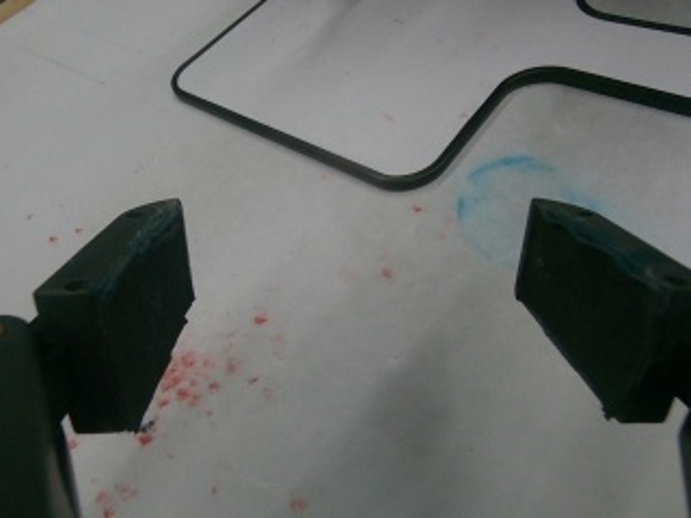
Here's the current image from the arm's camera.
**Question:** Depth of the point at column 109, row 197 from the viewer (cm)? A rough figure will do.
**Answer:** 21 cm.

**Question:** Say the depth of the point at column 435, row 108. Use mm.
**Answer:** I'd say 193 mm.

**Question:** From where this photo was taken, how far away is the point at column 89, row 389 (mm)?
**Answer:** It's about 75 mm away.

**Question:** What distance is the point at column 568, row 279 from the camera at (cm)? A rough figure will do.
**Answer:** That's 9 cm.

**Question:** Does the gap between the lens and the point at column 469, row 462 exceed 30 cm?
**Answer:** nope

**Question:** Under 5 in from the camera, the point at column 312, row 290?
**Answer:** nope

